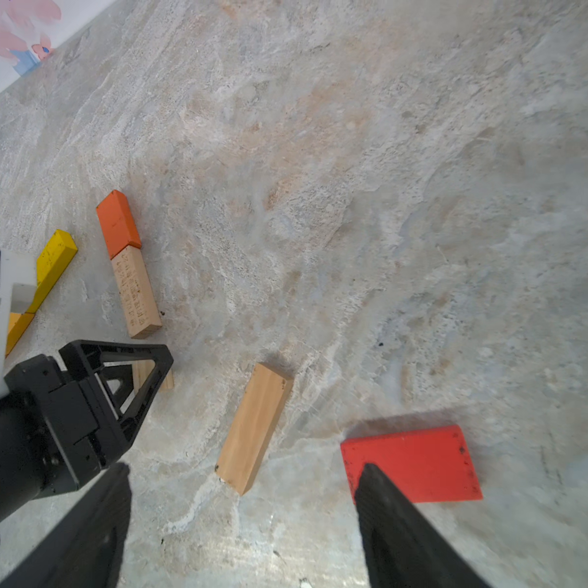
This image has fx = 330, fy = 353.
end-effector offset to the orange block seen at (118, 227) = Left by 12.0 cm; up by 0.3 cm; forward by 23.5 cm.
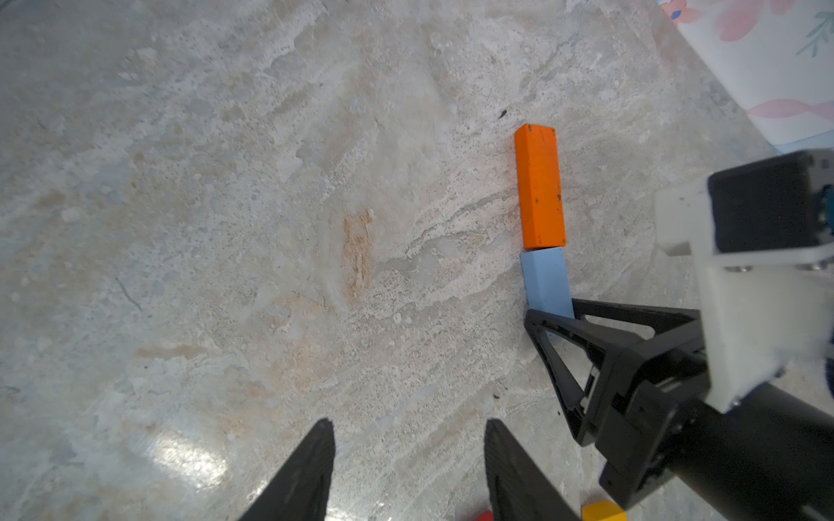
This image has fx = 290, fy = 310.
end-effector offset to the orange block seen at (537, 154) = Right by 9.5 cm; up by 5.8 cm; forward by 17.0 cm.
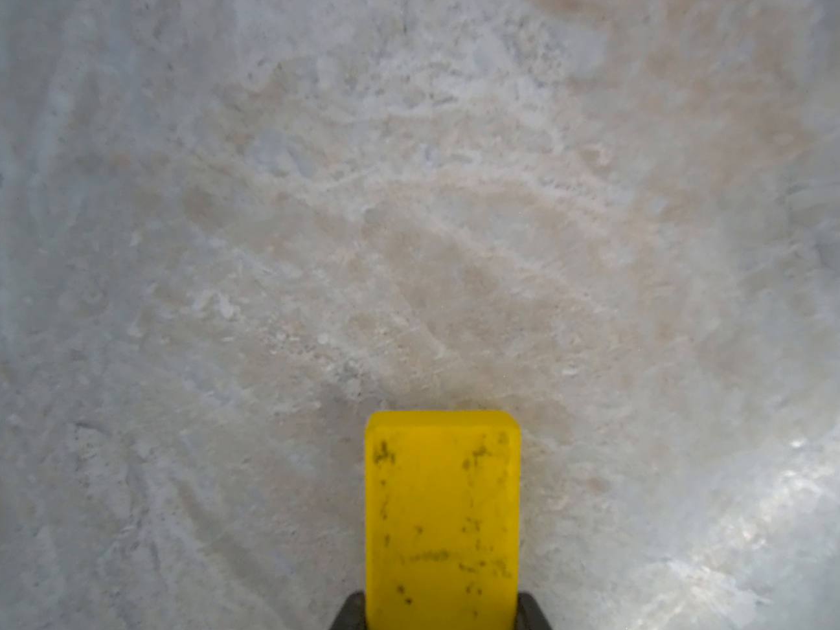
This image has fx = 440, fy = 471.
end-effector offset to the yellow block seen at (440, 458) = Left by 0.1 cm; up by 3.6 cm; forward by 0.4 cm.
